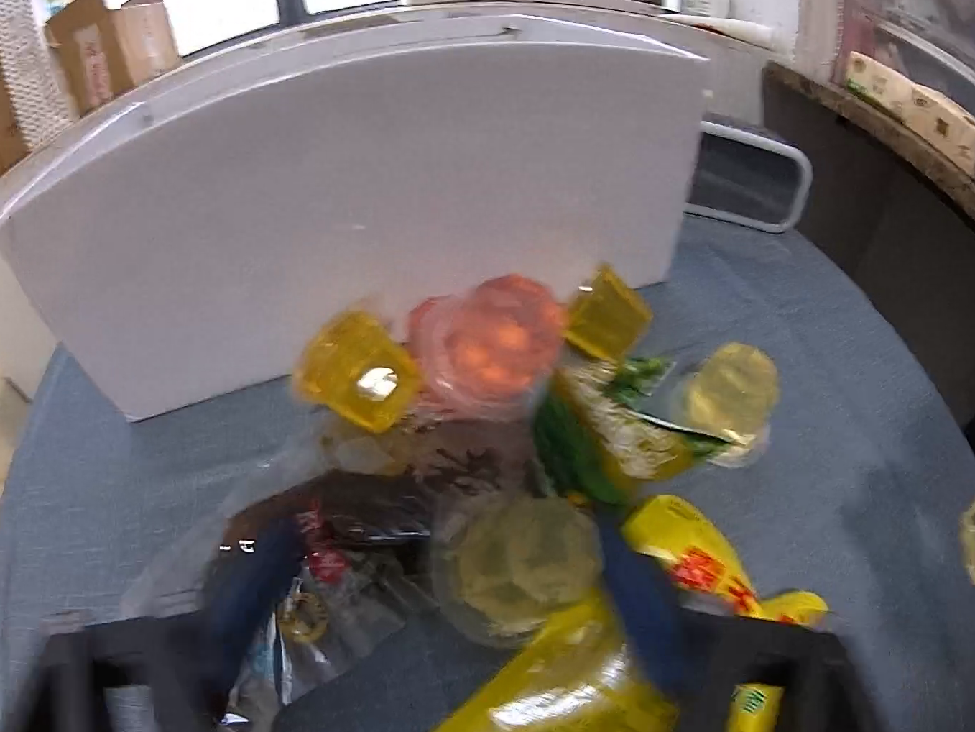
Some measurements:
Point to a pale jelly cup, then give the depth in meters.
(x=516, y=565), 0.10 m
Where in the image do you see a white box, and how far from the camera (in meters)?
(x=345, y=199), 0.13 m
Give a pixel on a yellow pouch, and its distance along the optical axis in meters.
(x=567, y=723), 0.09 m
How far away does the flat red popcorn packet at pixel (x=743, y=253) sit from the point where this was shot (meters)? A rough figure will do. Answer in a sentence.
I can't spot any flat red popcorn packet.
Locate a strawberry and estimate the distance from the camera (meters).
The camera can't see the strawberry from here.
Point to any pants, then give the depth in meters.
The camera can't see the pants from here.
